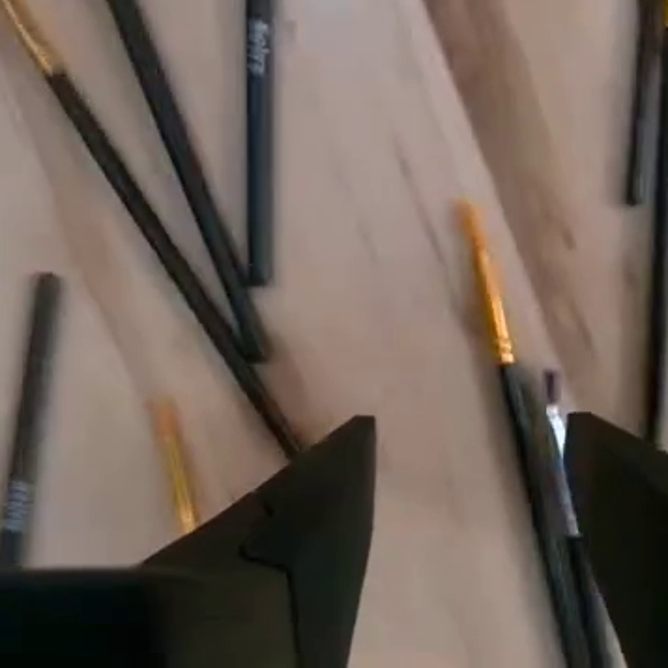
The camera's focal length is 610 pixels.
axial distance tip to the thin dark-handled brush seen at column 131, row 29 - 2 in
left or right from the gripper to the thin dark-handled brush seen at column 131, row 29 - Left
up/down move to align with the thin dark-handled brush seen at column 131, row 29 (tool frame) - Up 3 in
